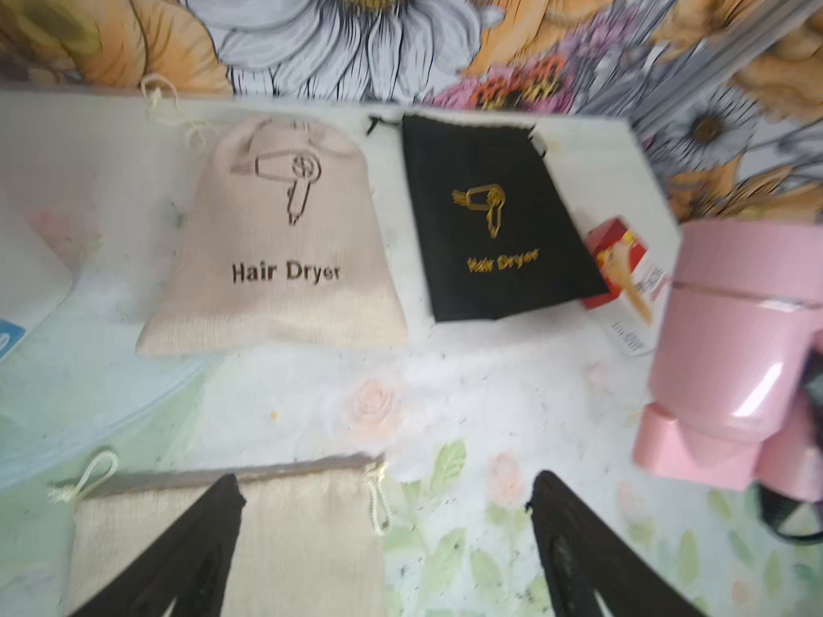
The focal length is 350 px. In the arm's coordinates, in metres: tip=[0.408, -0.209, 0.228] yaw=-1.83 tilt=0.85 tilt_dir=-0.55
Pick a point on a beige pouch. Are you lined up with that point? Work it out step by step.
Beige pouch: pixel (280, 268)
Where the gripper would land, going straight down: (310, 449)
Error right in the picture ≈ -0.037 m
Error up in the picture ≈ 0.121 m
Picture right, in the arm's axes = (cos(yaw), sin(yaw)) = (cos(-1.83), sin(-1.83)) = (-0.256, -0.967)
Picture up, in the arm's axes = (-sin(yaw), cos(yaw)) = (0.967, -0.256)
Move = error right * picture right + error up * picture up = -0.037 * (-0.256, -0.967) + 0.121 * (0.967, -0.256) = (0.126, 0.005) m
Goal = tip + move = (0.408, -0.209) + (0.126, 0.005) = (0.534, -0.204) m
Length of the move = sqrt(0.126^2 + 0.005^2) = 0.126 m
Lined up (within 0.02 m)? 0.126 >= 0.02, so no
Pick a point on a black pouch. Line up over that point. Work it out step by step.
Black pouch: pixel (506, 258)
Where the gripper would land, going straight down: (310, 449)
Error right in the picture ≈ 0.220 m
Error up in the picture ≈ 0.198 m
Picture right, in the arm's axes = (cos(yaw), sin(yaw)) = (cos(-1.83), sin(-1.83)) = (-0.256, -0.967)
Picture up, in the arm's axes = (-sin(yaw), cos(yaw)) = (0.967, -0.256)
Move = error right * picture right + error up * picture up = 0.220 * (-0.256, -0.967) + 0.198 * (0.967, -0.256) = (0.135, -0.263) m
Goal = tip + move = (0.408, -0.209) + (0.135, -0.263) = (0.543, -0.472) m
Length of the move = sqrt(0.135^2 + (-0.263)^2) = 0.296 m
Lined up already (within 0.02 m)? 0.296 >= 0.02, so no
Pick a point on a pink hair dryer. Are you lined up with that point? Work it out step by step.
Pink hair dryer: pixel (760, 305)
Where the gripper would land, going straight down: (310, 449)
Error right in the picture ≈ 0.201 m
Error up in the picture ≈ 0.071 m
Picture right, in the arm's axes = (cos(yaw), sin(yaw)) = (cos(-1.83), sin(-1.83)) = (-0.256, -0.967)
Picture up, in the arm's axes = (-sin(yaw), cos(yaw)) = (0.967, -0.256)
Move = error right * picture right + error up * picture up = 0.201 * (-0.256, -0.967) + 0.071 * (0.967, -0.256) = (0.017, -0.213) m
Goal = tip + move = (0.408, -0.209) + (0.017, -0.213) = (0.425, -0.422) m
Length of the move = sqrt(0.017^2 + (-0.213)^2) = 0.214 m
Lined up (within 0.02 m)? 0.214 >= 0.02, so no
